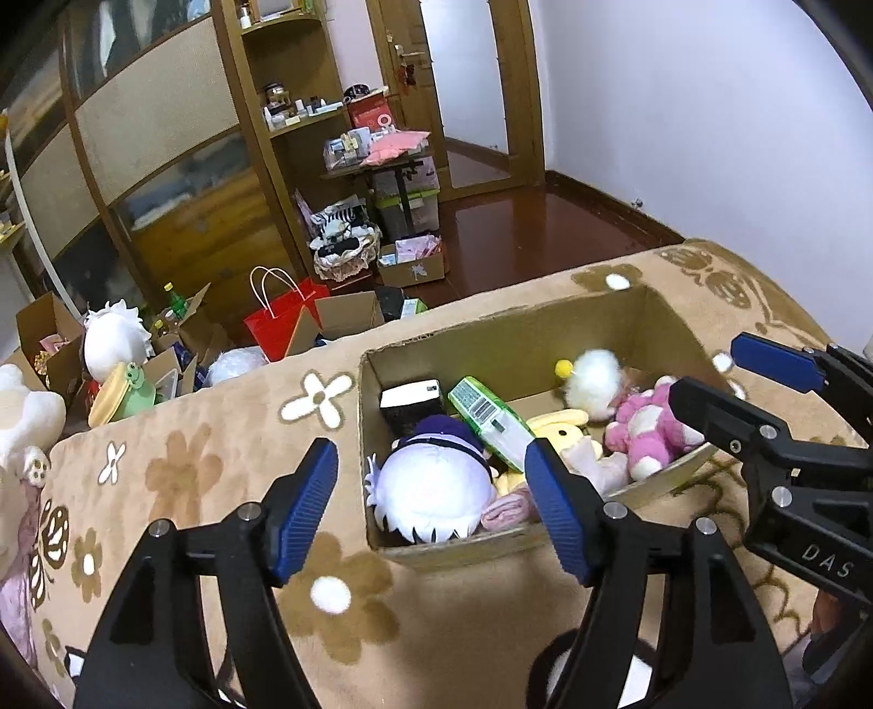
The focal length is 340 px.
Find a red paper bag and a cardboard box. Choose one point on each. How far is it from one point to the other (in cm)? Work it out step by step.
Red paper bag: pixel (274, 323), depth ≈ 77.1 cm
Cardboard box: pixel (353, 313), depth ≈ 82.2 cm
Gap across the image ≈ 19.7 cm
Depth gap = 82.2 - 77.1 = 5.1 cm
Straight-line distance = √(gap across the image² + depth gap²) = √(19.7² + 5.1²) = 20.3 cm
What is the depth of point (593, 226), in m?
1.518
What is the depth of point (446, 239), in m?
1.543
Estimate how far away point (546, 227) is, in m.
1.538
